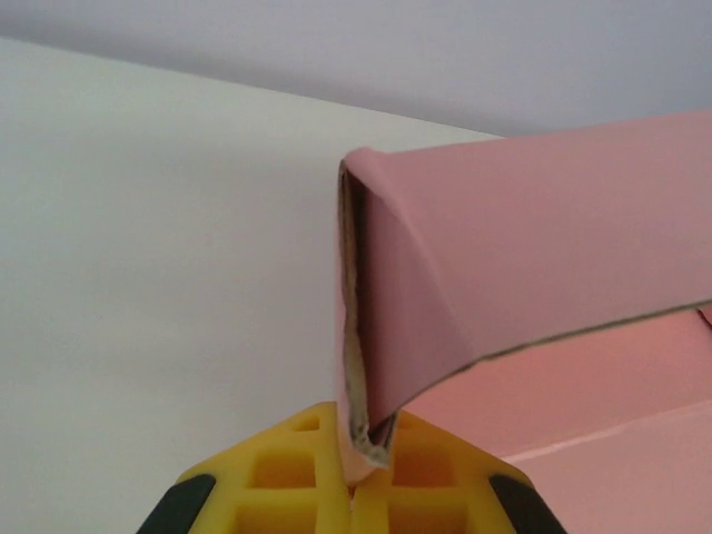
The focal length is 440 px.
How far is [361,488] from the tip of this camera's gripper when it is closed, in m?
0.033

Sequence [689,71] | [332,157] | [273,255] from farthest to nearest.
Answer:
[689,71] → [332,157] → [273,255]

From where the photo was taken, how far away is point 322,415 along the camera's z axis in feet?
0.276

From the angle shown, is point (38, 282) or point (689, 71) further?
point (689, 71)

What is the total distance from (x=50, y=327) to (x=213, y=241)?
128mm

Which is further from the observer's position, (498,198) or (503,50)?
(503,50)

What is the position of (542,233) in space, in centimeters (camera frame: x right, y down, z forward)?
(2.8, -0.5, 6.4)

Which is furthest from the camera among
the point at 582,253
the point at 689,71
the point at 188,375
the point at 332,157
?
the point at 689,71

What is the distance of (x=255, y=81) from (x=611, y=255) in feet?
1.759

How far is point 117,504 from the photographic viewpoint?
24.9cm

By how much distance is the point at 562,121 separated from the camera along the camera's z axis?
2.007 ft

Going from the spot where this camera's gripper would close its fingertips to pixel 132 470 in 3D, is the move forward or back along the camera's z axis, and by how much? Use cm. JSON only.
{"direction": "forward", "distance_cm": 16.7}

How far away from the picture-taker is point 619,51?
51.7cm

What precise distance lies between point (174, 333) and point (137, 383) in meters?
0.041

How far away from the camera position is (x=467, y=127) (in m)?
0.609

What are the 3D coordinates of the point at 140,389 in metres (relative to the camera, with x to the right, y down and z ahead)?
(-0.139, 0.081, 0.284)

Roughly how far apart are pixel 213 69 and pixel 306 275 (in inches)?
11.63

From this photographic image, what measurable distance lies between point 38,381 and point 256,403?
0.445 feet

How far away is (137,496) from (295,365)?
0.415 feet

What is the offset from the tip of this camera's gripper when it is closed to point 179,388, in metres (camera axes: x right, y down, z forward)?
(-0.118, 0.047, 0.199)

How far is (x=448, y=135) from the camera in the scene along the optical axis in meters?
0.540

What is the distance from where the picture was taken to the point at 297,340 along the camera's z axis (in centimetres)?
33.7

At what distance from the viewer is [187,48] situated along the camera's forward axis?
0.480 metres

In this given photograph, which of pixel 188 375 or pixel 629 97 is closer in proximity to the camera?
pixel 188 375

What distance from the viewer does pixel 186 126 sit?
41.6 cm

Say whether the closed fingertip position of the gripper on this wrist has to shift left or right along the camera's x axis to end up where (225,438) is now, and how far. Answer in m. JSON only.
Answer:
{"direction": "left", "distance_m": 0.085}

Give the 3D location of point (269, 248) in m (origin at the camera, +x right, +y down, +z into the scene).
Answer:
(-0.070, -0.016, 0.373)
